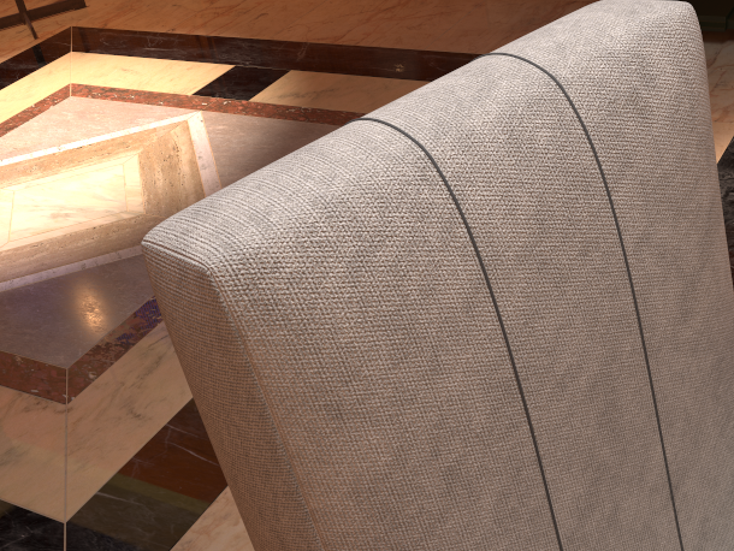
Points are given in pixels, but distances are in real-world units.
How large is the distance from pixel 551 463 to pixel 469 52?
2.72 metres

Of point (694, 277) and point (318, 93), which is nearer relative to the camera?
point (694, 277)

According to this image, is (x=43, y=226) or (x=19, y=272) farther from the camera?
(x=43, y=226)

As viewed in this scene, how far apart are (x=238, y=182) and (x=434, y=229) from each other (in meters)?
0.15

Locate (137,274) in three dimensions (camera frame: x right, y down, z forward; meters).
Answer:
(-0.55, 0.00, 2.63)

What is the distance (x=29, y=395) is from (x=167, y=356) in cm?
29

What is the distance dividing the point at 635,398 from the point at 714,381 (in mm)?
131

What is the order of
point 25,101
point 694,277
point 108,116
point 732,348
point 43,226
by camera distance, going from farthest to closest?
point 25,101
point 108,116
point 43,226
point 732,348
point 694,277

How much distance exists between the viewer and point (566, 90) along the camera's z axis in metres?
0.86

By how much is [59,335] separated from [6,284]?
0.33 m

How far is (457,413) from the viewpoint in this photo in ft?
2.68

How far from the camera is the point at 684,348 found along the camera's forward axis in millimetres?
975

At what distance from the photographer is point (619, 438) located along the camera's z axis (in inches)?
36.8

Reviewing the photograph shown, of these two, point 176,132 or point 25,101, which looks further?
point 25,101

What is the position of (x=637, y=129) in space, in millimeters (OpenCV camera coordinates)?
(230, -124, 889)

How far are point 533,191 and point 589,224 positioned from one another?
66 millimetres

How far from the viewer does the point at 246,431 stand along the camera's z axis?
0.77 m

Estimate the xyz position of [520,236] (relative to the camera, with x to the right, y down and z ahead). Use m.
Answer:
(0.12, -0.03, 0.82)

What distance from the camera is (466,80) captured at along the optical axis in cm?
86

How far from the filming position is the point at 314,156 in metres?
0.79

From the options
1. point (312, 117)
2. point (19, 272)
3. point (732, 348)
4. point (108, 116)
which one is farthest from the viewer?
point (108, 116)

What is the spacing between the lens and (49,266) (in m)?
2.74

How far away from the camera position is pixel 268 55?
3735mm
